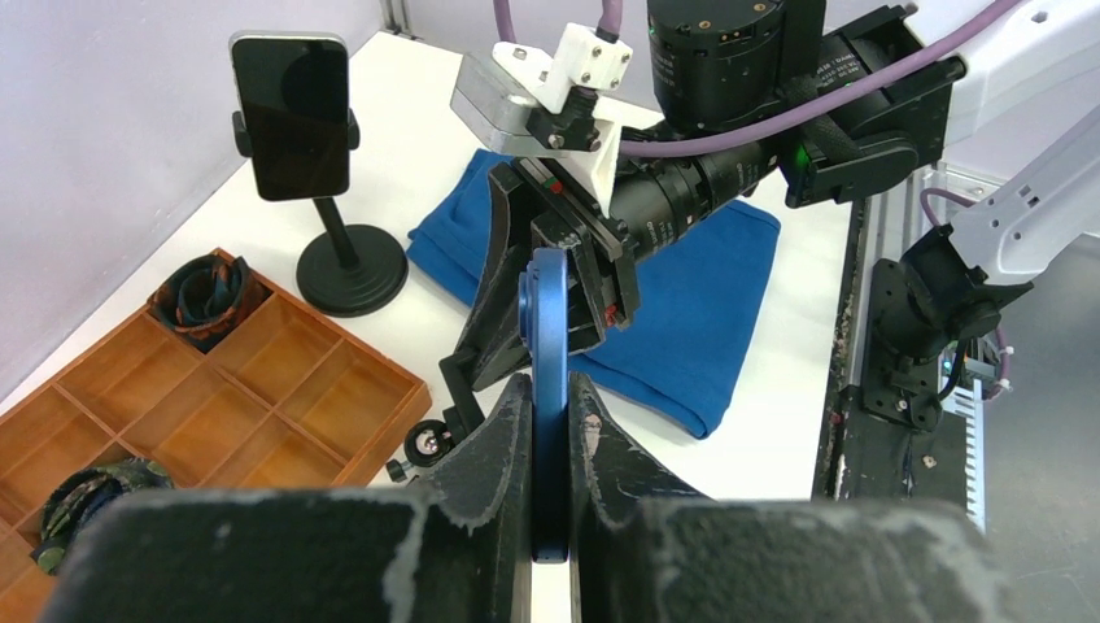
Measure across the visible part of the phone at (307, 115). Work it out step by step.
Physical size ≈ 6.8 cm
Edge pixels: (244, 117), (347, 115)
Size in the image = sqrt((347 - 244)^2 + (117 - 115)^2) = 103 px
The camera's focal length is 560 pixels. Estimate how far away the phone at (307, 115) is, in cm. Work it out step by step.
Distance from the camera = focal length * physical size / size in the image = 560 * 6.8 / 103 = 37.0 cm
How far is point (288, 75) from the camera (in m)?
0.367
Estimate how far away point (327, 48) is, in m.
0.362
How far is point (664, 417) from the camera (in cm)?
52.6
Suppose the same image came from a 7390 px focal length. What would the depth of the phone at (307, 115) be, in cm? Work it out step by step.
Distance from the camera = focal length * physical size / size in the image = 7390 * 6.8 / 103 = 487.9 cm
